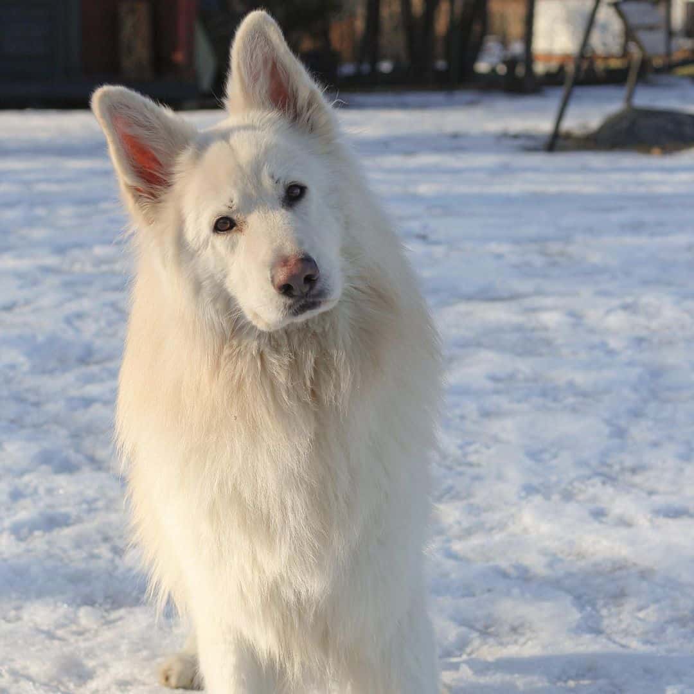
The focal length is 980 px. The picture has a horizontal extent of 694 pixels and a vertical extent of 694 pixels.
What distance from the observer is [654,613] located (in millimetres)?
2979

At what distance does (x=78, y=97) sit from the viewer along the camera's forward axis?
50.4 ft

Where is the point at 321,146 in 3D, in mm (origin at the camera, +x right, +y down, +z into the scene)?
(-65, -514, 2516)

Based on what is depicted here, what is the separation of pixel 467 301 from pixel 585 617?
3.17 metres

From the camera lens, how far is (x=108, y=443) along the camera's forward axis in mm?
4207

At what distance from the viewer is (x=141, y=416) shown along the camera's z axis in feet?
7.91

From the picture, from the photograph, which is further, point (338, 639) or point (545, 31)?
point (545, 31)

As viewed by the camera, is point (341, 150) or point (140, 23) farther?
point (140, 23)

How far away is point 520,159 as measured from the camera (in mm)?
10727

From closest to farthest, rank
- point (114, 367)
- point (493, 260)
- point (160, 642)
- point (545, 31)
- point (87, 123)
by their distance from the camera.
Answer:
point (160, 642)
point (114, 367)
point (493, 260)
point (87, 123)
point (545, 31)

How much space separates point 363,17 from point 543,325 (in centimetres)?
2556

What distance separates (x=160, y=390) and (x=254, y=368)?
23cm

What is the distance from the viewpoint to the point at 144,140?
2.40 meters

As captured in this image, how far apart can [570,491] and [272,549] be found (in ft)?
5.88

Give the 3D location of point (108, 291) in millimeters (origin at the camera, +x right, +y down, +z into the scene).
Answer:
(-1487, -346, 6121)

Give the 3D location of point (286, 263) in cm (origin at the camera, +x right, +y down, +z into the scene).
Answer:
(-13, -18, 217)

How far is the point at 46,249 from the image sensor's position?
698 cm

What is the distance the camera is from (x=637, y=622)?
9.65ft

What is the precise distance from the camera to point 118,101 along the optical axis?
90.4 inches

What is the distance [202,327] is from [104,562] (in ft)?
4.34

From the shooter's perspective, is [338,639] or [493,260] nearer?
[338,639]

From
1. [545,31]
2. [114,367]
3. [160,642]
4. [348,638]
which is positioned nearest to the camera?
[348,638]

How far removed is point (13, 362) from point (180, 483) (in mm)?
3017
